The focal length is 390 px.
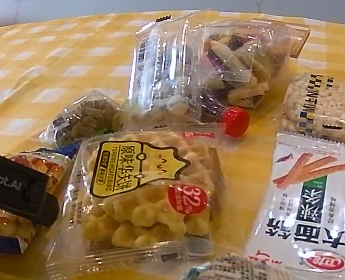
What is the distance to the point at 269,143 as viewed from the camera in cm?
28.1

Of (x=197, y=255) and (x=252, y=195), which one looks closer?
(x=197, y=255)

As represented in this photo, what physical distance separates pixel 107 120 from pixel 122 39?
9.63 inches

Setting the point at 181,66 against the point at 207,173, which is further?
the point at 181,66

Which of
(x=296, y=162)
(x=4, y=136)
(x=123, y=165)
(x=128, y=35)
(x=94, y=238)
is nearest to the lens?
(x=94, y=238)

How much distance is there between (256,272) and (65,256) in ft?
0.435

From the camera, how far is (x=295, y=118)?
276 millimetres

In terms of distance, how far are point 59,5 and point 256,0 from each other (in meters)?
0.986

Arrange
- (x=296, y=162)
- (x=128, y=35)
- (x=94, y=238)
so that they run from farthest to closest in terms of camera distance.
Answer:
(x=128, y=35) > (x=296, y=162) > (x=94, y=238)

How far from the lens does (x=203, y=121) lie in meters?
0.284

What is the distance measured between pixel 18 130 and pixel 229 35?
0.657ft

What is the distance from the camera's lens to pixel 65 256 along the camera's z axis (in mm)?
203

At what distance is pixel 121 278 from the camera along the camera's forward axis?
0.192 m

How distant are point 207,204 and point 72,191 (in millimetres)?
83

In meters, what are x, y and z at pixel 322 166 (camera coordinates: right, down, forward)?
(0.095, 0.015, 0.236)

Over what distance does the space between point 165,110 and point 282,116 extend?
0.097 m

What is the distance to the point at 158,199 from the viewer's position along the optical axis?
0.196 m

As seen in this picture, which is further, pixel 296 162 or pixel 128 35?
pixel 128 35

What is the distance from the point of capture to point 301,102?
0.285 metres

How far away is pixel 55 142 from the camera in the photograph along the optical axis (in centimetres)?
26.7

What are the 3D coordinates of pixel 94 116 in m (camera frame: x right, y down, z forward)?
(-0.058, -0.019, 0.288)

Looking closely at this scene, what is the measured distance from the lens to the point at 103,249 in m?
0.199

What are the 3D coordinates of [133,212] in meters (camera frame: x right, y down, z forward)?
(-0.020, 0.036, 0.196)
